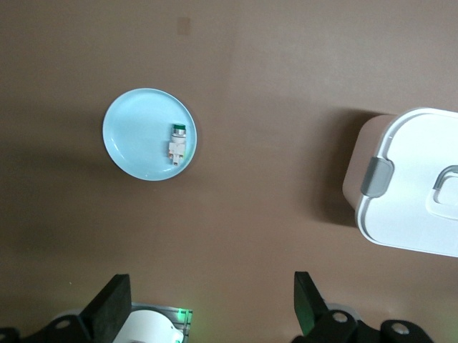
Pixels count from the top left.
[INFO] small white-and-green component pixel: (177, 141)
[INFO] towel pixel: No towel visible.
